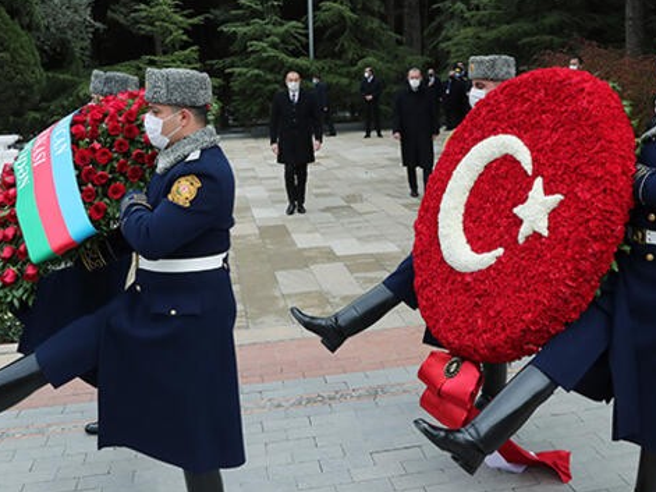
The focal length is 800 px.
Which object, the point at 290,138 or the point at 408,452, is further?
the point at 290,138

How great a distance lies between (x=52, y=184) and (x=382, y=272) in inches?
192

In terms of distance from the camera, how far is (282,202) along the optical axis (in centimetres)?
1225

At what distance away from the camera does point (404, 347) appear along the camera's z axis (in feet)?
19.1

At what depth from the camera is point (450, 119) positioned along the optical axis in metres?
16.4

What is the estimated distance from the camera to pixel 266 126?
25.7 m

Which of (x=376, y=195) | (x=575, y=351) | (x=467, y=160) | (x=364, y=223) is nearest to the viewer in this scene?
(x=575, y=351)

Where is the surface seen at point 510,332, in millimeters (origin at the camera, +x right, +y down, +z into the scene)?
(757, 358, 3287)

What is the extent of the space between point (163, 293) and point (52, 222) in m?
0.58

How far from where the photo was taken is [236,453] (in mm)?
3395

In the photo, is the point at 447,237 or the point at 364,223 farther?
the point at 364,223

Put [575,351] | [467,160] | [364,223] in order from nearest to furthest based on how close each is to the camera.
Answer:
[575,351], [467,160], [364,223]

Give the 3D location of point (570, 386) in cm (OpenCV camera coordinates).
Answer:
(96, 56, 315)

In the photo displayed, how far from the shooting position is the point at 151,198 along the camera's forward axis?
3290mm

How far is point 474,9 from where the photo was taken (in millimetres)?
26879

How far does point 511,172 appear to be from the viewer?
3542 millimetres

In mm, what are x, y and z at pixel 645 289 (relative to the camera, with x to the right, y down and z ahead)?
(1310, 178, 3252)

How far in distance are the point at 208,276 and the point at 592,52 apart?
45.7ft

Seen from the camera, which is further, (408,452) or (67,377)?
(408,452)

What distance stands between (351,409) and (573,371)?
1929mm

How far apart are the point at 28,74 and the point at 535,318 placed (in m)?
17.5

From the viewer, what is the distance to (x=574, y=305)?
3.19 m

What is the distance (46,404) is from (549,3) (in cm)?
2009
